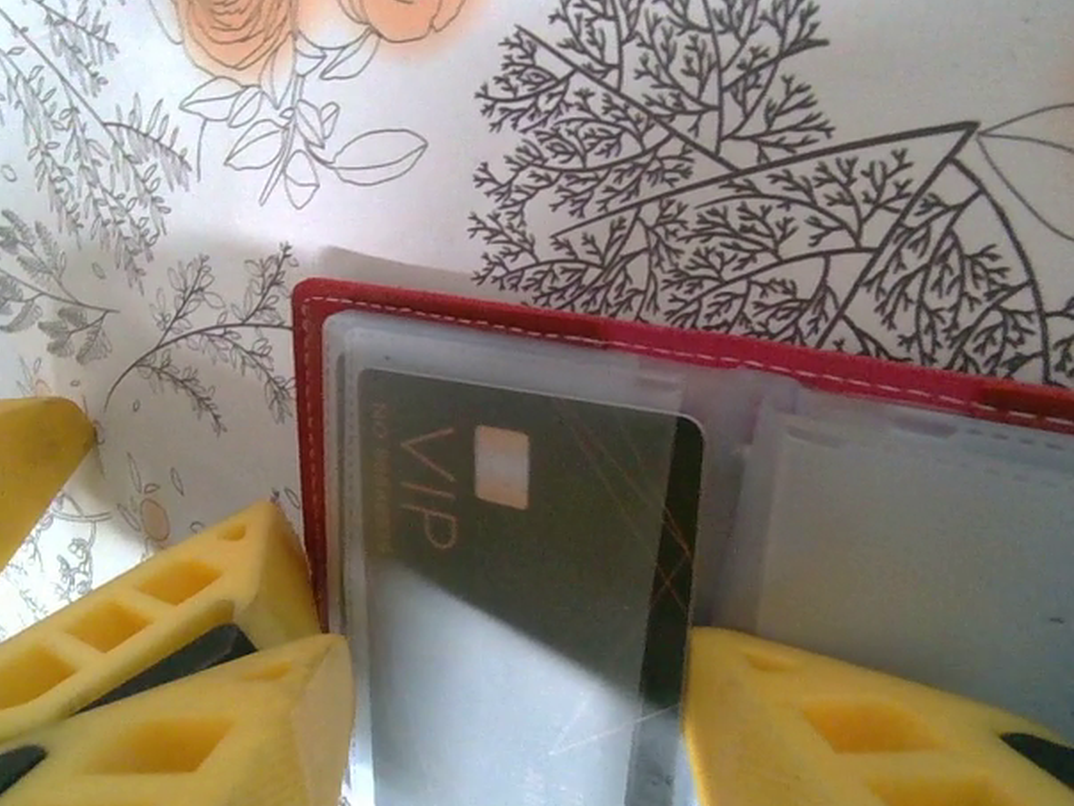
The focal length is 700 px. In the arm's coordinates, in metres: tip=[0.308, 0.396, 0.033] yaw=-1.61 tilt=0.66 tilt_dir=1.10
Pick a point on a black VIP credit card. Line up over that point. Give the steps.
Black VIP credit card: at (543, 513)
Spot straight below the gripper: (547, 639)
Offset right in the image ≈ 0.000 m
Offset up in the image ≈ 0.020 m
Image right, in the arm's axes = (cos(yaw), sin(yaw)) = (cos(-1.61), sin(-1.61)) = (-0.039, -0.999)
Image up, in the arm's axes = (-sin(yaw), cos(yaw)) = (0.999, -0.039)
Move = offset right * image right + offset up * image up = 0.000 * (-0.039, -0.999) + 0.020 * (0.999, -0.039) = (0.020, -0.001) m
Goal = tip + move = (0.308, 0.396) + (0.020, -0.001) = (0.328, 0.395) m
Length of the move = sqrt(0.020^2 + (-0.001)^2) = 0.02002 m
Lined up to begin with (within 0.02 m)? 0.02002 >= 0.02, so no
